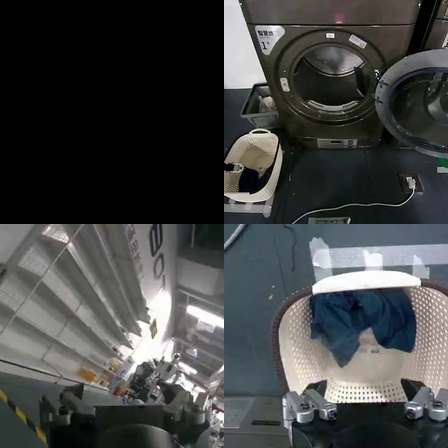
(1) Okay, how far behind pixel x=405, y=249 does pixel x=268, y=353 sit? Measure in cm. Leave out the unit.
Solution: 14.2
(2) How far is pixel x=268, y=353 from pixel x=247, y=315? Measure in cm. Leave out the unit.
Solution: 11.3
(3) Which is further into the scene, pixel x=442, y=243 or pixel x=247, y=315?
Solution: pixel x=247, y=315
(4) What distance is pixel x=256, y=331 from the camera at? Measure in cm. Leave out the unit.
Solution: 52.0
(5) Pixel x=226, y=234 — depth? Measure in cm. Leave out the unit.
Solution: 41.9
(6) Depth reading at pixel x=353, y=268? Measure in cm. Leave out the unit.
Solution: 43.4
(7) Now find how far pixel x=256, y=331 is from pixel x=405, y=249. Measure in cm. Leave out the unit.
Solution: 39.9
